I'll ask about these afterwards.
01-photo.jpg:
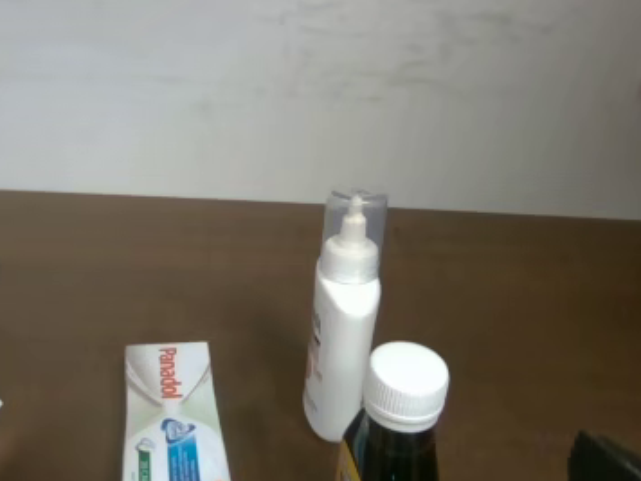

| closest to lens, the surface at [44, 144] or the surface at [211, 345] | The surface at [211, 345] |
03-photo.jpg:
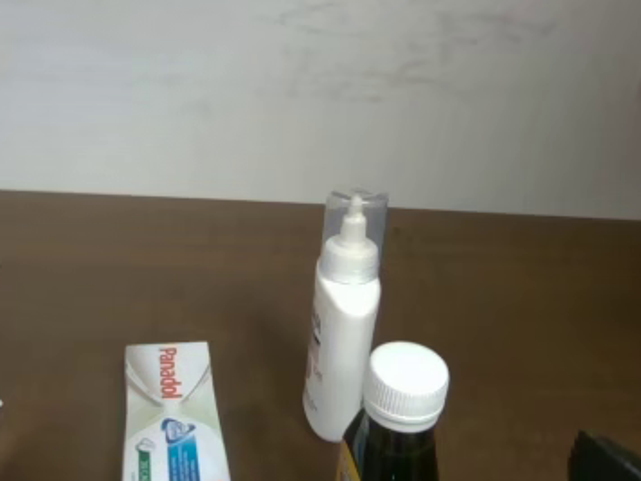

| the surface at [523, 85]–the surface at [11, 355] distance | 51.2 centimeters |
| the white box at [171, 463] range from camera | 27.0 centimeters |
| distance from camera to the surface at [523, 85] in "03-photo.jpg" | 59.6 centimeters |
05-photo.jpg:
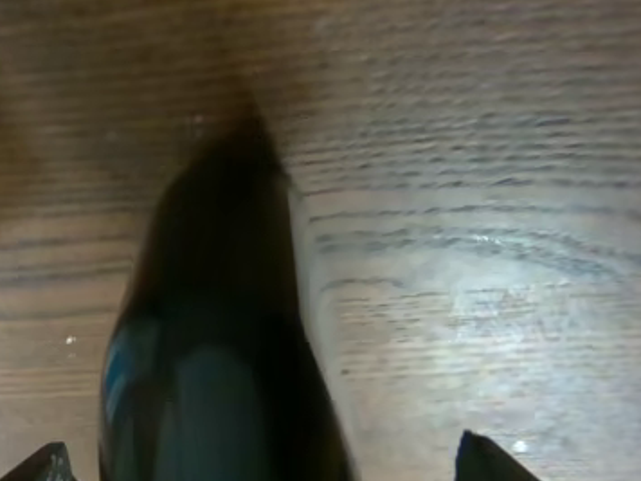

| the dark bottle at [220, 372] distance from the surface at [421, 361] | 9.5 centimeters |
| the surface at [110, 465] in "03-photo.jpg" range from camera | 29.7 centimeters |
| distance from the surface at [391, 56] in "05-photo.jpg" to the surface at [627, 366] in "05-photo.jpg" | 10.7 centimeters |
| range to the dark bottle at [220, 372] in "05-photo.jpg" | 7.3 centimeters |
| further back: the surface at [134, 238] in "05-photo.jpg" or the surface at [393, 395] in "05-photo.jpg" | The surface at [393, 395] in "05-photo.jpg" |
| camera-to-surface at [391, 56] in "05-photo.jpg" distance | 11.9 centimeters |
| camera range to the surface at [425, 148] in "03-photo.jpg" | 62.0 centimeters |
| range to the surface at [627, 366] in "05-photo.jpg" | 16.5 centimeters |
